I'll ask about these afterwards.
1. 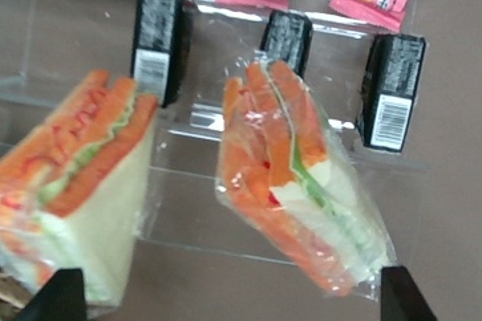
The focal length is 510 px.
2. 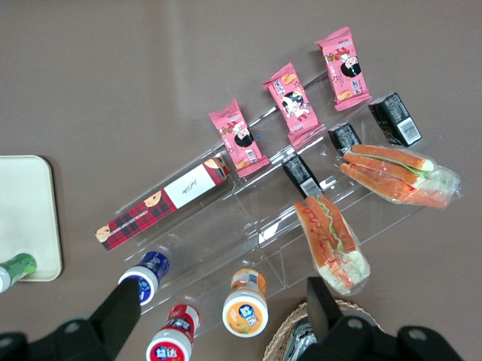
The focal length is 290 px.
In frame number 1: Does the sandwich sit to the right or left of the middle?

left

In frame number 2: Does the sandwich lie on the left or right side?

right

